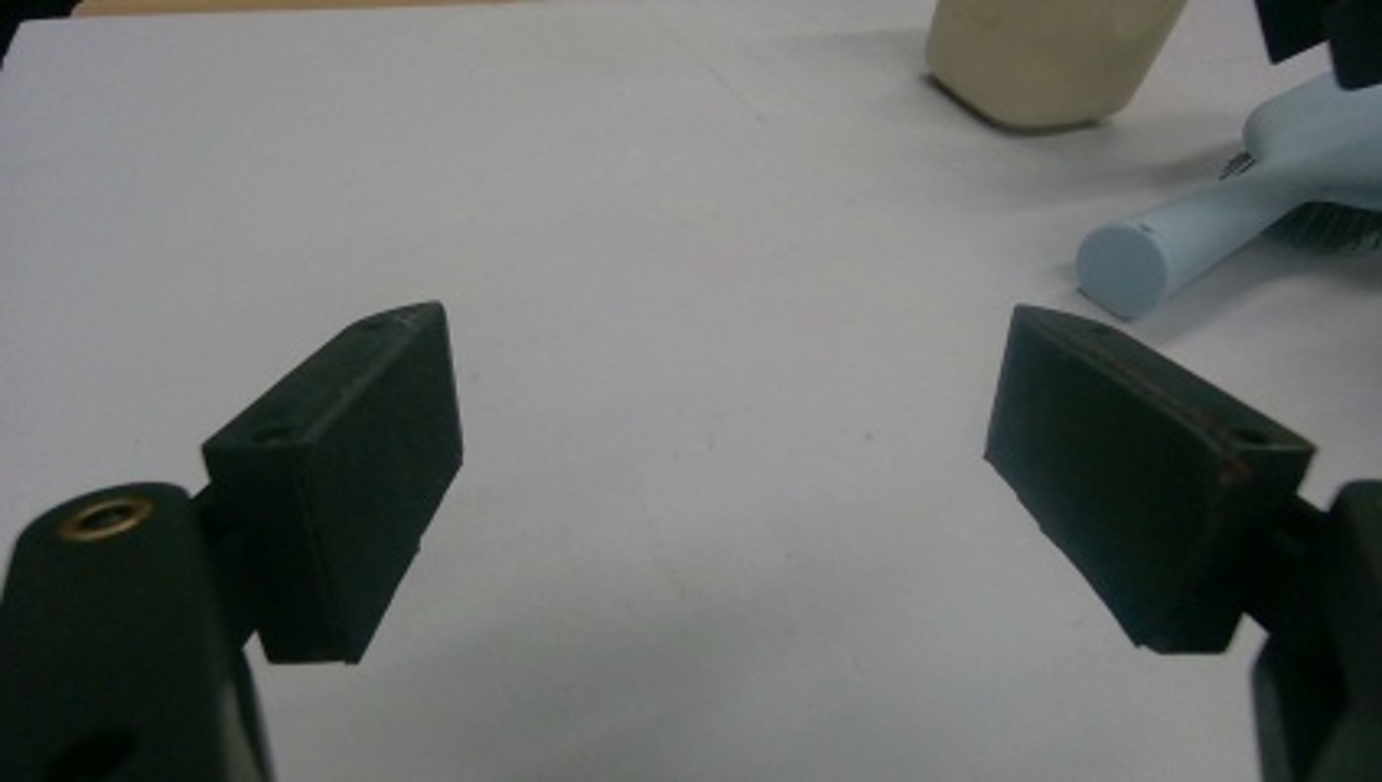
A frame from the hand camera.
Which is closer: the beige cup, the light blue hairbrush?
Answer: the light blue hairbrush
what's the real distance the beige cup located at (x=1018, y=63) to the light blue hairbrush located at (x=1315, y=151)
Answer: Approximately 4.3 in.
